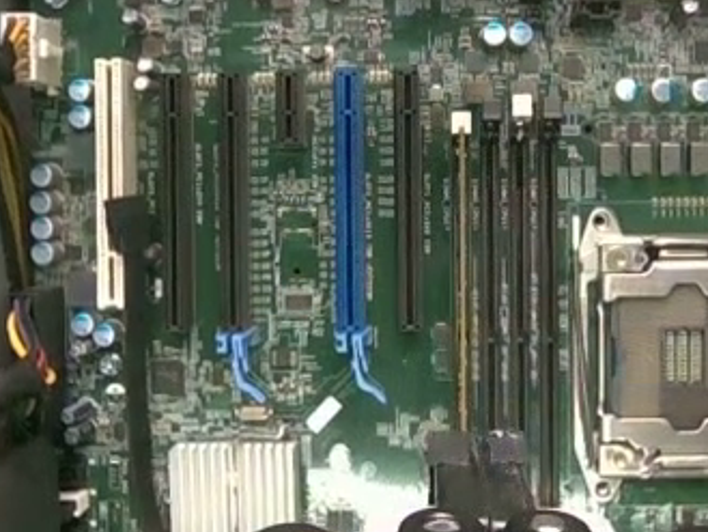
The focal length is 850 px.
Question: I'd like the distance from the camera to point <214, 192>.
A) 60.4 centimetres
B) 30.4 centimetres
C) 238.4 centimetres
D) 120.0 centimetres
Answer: B

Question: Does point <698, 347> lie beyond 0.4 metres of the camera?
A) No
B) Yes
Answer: A

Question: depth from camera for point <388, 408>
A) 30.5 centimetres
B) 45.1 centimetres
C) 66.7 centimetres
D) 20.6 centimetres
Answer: A

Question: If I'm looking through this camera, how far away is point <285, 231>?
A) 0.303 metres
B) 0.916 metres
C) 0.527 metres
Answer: A

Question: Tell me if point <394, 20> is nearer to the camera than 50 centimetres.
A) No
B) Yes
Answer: B

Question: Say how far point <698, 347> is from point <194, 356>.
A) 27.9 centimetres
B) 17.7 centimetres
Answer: B

